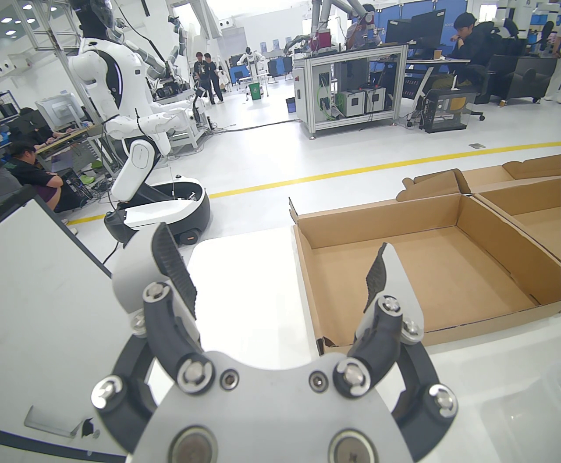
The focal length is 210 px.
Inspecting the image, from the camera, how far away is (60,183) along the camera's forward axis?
7.182ft

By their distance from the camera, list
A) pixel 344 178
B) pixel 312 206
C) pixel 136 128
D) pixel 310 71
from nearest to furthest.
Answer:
pixel 136 128
pixel 312 206
pixel 344 178
pixel 310 71

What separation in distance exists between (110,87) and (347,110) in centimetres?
261.2

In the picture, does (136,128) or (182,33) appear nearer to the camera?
(136,128)

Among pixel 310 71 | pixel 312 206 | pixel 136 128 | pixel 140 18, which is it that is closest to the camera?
pixel 136 128

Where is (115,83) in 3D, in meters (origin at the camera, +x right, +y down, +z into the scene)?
(-0.820, -0.781, 1.016)

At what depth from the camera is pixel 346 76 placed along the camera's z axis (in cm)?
271.9

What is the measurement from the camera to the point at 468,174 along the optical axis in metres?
0.563

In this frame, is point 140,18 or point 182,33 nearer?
point 182,33

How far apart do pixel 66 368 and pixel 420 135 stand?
10.642 ft

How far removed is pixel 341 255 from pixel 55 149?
3.950 m

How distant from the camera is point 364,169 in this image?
201.3 cm

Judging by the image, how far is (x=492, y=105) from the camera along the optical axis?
2.818 metres

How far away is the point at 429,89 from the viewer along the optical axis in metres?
2.429

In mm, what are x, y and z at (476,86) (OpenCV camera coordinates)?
(2485, -1812, 2299)

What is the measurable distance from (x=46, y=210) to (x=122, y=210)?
1.223 metres

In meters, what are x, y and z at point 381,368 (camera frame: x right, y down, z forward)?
(0.034, 0.042, 0.064)

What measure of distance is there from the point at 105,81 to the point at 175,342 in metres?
1.425

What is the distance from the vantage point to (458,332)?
8.93 inches

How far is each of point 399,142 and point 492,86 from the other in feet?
6.696

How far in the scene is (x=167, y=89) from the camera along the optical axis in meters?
3.148

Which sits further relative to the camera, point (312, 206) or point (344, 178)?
point (344, 178)

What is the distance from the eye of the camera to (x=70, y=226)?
220.3cm
